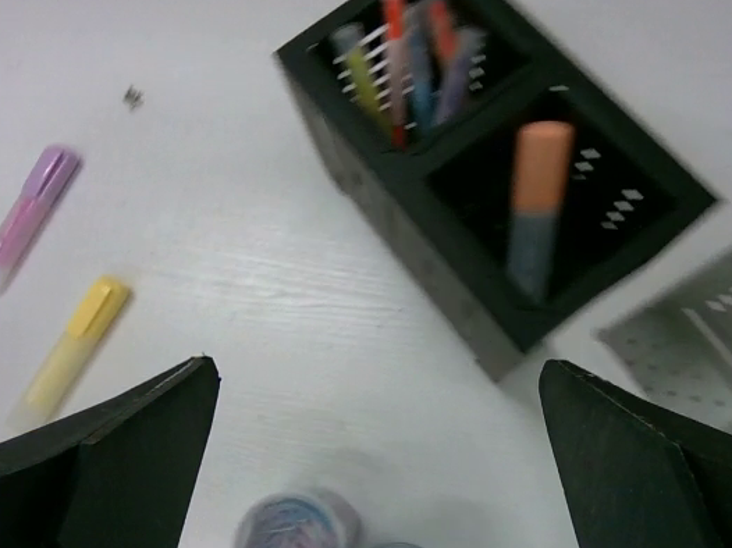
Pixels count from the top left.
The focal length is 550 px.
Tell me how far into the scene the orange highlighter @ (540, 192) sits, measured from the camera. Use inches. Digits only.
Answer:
10.4
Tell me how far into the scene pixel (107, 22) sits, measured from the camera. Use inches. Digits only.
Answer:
18.3
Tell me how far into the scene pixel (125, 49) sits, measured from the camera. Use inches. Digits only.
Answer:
17.9
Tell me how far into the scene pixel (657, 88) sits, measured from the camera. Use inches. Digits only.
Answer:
15.0
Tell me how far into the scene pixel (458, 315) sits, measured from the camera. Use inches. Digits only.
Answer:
11.5
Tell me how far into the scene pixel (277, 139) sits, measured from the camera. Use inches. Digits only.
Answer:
16.1
